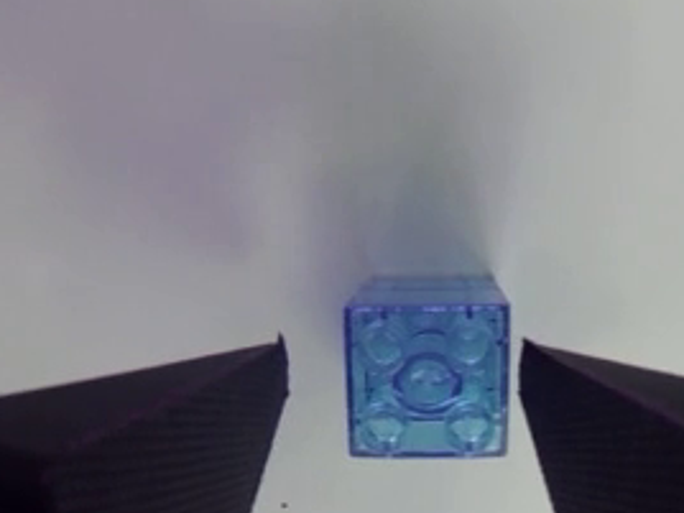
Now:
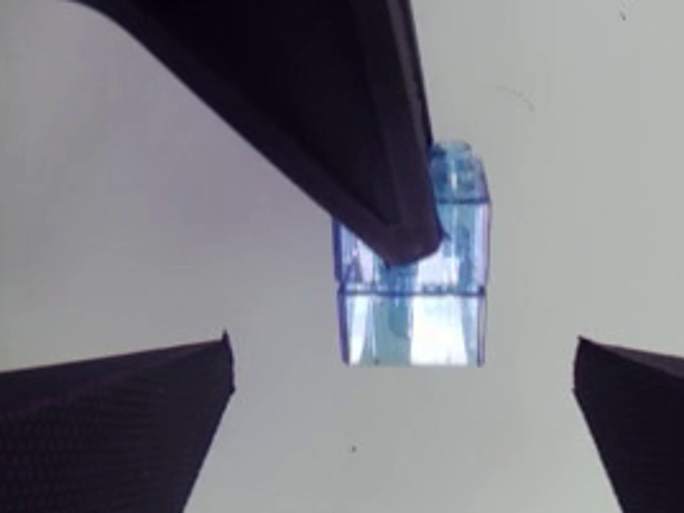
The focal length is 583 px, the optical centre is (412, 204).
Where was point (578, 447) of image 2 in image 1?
hidden
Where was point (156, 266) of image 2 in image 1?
[5, 253]
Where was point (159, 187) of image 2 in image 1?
out of view
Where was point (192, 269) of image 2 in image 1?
[44, 256]
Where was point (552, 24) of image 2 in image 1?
out of view
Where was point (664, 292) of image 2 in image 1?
out of view
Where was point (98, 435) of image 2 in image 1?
on the gripper
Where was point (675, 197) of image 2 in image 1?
out of view
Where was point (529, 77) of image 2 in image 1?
out of view
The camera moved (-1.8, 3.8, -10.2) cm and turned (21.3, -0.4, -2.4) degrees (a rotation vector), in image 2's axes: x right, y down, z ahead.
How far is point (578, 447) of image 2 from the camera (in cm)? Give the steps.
Same point in image 1: hidden, so can't triangulate
Depth ≈ 20.3 cm
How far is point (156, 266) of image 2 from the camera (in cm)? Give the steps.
Same point in image 1: (5, 253)
Lens distortion: too large to triangulate
Depth ≈ 24.1 cm
